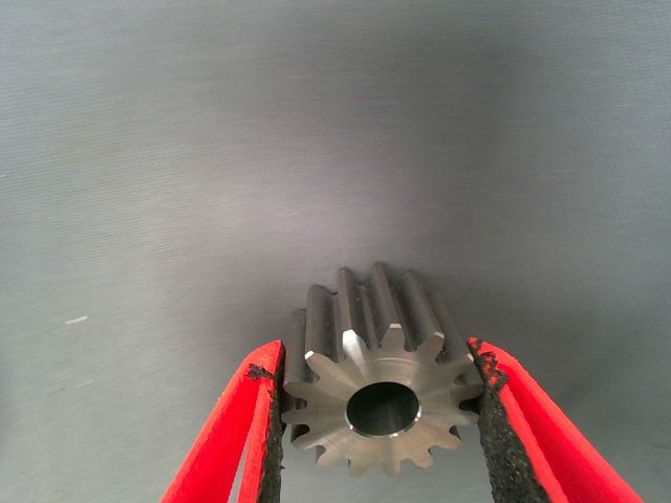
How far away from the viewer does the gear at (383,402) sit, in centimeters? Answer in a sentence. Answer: Measured from the camera, the gear at (383,402) is 9 cm away.
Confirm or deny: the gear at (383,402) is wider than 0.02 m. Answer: yes
